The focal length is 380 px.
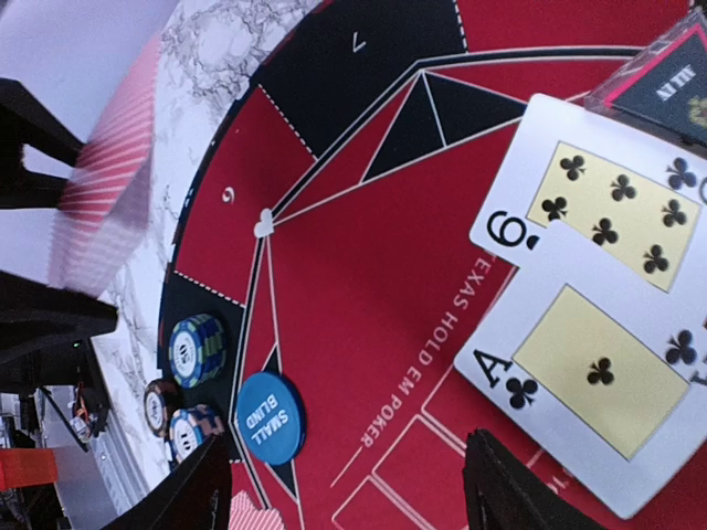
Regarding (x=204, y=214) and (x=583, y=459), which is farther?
(x=204, y=214)

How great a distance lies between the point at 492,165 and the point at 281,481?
17.6 centimetres

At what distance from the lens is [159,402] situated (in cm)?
22.7

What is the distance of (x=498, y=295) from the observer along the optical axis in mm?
125

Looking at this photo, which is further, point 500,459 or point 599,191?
point 599,191

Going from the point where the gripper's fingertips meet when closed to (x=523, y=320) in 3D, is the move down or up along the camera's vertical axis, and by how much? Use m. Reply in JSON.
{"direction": "up", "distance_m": 0.032}

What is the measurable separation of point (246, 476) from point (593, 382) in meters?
0.18

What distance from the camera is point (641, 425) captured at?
0.09 m

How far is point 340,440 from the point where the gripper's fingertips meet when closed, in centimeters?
6.6

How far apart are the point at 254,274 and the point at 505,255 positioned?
130 millimetres

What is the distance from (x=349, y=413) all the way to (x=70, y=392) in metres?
0.50

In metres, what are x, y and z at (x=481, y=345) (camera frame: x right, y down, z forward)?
(0.048, 0.029, 0.125)

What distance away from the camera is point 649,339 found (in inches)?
3.57

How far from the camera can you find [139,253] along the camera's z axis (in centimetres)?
30.8

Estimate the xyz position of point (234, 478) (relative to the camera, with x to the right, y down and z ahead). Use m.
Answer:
(-0.064, 0.127, 0.193)

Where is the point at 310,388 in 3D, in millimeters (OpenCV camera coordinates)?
(-15, 58, 168)

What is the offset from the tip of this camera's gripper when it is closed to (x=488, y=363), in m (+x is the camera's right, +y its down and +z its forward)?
(0.049, -0.017, 0.029)

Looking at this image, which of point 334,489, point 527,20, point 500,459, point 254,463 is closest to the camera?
point 500,459

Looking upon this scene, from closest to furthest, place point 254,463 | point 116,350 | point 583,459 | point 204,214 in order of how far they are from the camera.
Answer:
1. point 583,459
2. point 254,463
3. point 204,214
4. point 116,350

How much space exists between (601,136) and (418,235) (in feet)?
0.26

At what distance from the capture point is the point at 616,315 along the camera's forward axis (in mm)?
98

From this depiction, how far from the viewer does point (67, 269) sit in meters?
0.10

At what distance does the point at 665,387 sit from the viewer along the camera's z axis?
8.5cm

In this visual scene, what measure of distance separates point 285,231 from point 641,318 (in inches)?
6.31

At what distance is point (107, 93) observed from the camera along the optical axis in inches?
16.75

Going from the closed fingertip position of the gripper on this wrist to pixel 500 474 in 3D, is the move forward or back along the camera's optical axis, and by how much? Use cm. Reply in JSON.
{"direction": "back", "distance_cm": 2.4}

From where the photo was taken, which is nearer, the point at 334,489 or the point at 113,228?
the point at 113,228
